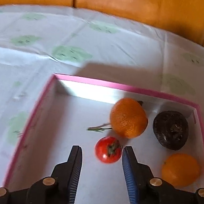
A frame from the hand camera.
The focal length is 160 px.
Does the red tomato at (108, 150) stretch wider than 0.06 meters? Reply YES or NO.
NO
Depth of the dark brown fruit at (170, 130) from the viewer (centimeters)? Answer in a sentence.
From where the picture was taken, the dark brown fruit at (170, 130) is about 16.1 centimeters away.
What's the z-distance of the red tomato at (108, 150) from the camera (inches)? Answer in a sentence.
In this image, the depth of the red tomato at (108, 150) is roughly 5.6 inches.
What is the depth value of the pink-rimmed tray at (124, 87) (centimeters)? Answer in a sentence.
The pink-rimmed tray at (124, 87) appears at a camera distance of 18.7 centimeters.
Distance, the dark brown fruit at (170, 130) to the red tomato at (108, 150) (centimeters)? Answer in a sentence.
The direct distance between the dark brown fruit at (170, 130) and the red tomato at (108, 150) works out to 7.1 centimeters.
